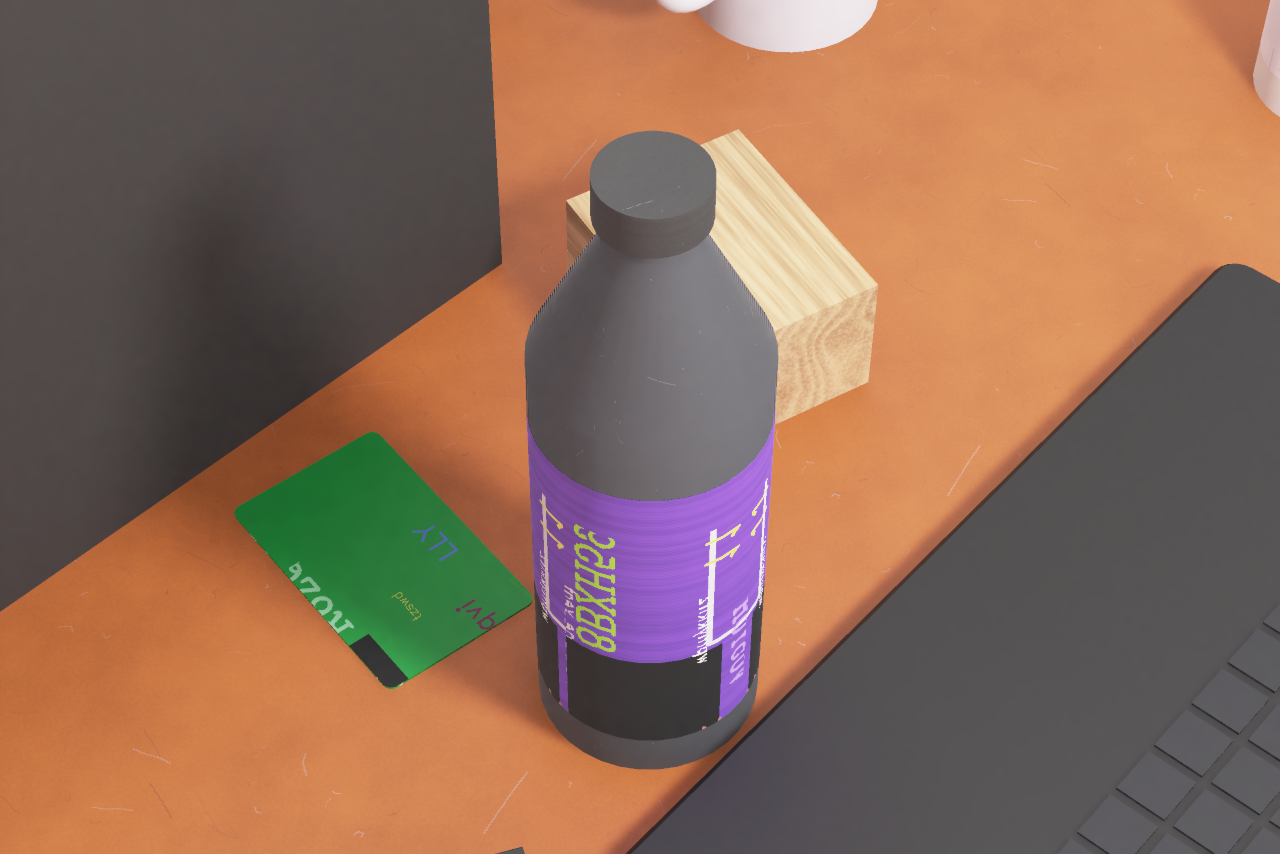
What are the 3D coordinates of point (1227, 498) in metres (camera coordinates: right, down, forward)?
(0.179, 0.022, 0.811)

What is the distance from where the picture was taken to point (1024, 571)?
792mm

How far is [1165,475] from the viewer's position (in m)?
0.816

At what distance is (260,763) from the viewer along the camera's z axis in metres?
0.761

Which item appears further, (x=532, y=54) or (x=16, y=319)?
(x=532, y=54)

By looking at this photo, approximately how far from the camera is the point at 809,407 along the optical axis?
0.849 meters

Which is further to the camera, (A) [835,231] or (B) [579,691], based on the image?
(A) [835,231]

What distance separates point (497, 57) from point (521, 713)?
28.6cm

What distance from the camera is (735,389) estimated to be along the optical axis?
0.654 metres

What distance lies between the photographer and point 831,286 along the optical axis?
822mm

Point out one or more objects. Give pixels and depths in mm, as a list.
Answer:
- bottle [650, 468]: 658 mm

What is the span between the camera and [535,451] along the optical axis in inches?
26.90

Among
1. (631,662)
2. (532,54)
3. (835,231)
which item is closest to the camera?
(631,662)

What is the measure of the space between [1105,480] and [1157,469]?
0.056ft

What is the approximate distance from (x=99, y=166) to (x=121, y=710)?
0.163m

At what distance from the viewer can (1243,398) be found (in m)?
0.837

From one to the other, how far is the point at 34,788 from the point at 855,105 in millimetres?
379

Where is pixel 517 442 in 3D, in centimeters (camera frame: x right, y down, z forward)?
(-3.9, 0.5, 84.0)
